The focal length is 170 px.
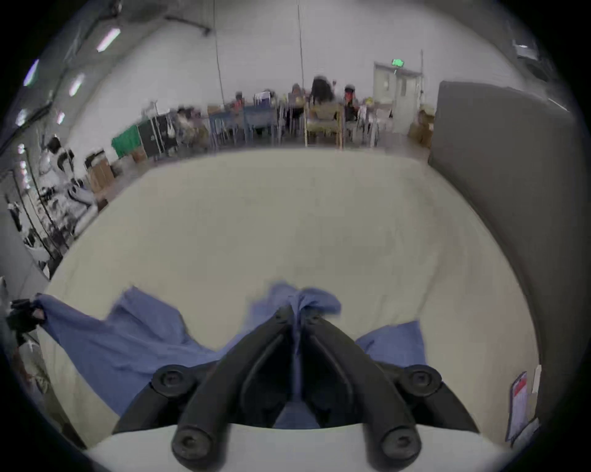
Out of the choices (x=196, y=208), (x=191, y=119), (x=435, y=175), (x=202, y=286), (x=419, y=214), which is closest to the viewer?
(x=202, y=286)

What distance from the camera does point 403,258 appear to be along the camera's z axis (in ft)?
1.038

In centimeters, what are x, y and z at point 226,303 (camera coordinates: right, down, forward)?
(-12.0, 11.6, 27.5)

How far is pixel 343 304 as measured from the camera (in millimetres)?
263

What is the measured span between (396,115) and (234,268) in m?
6.395

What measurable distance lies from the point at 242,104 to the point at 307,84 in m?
2.389

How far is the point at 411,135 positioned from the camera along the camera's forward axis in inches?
160.79

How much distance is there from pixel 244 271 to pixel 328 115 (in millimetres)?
2626

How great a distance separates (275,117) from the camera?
8.298 feet

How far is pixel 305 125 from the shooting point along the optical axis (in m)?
2.244

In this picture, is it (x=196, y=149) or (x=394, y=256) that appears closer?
(x=394, y=256)

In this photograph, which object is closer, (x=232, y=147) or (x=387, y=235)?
(x=387, y=235)

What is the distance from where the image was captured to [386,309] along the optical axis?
0.810 ft

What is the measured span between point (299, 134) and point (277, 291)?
13.045 ft

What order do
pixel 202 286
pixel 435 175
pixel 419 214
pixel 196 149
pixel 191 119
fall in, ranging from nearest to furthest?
pixel 202 286 → pixel 419 214 → pixel 435 175 → pixel 191 119 → pixel 196 149

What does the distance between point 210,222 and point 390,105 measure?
116.54 inches

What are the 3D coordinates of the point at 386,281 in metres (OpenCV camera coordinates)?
(0.165, 0.082, 0.285)

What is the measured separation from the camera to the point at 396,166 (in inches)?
26.88

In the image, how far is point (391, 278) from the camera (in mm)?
287

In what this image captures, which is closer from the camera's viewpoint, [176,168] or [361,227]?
[361,227]

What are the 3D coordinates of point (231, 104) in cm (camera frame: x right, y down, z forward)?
(-151.4, -312.1, 319.2)

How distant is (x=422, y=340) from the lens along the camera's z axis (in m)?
0.195

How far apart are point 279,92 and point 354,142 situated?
321.1 cm
